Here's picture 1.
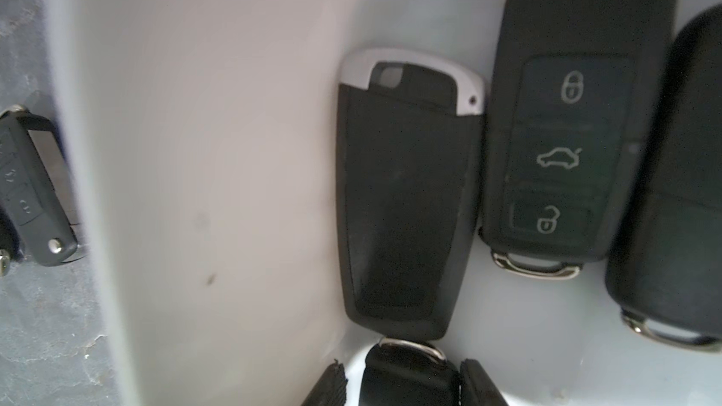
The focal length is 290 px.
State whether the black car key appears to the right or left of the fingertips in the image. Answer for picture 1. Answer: right
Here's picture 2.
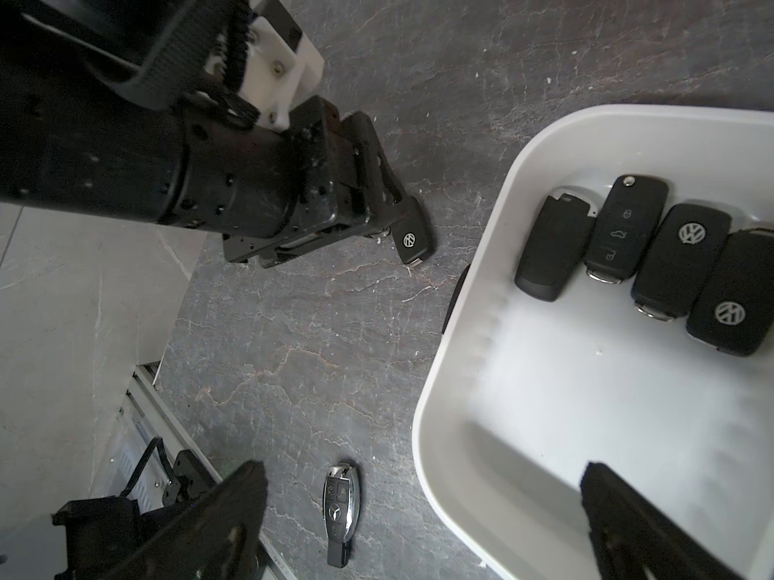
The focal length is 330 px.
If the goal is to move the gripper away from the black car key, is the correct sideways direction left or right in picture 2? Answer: left
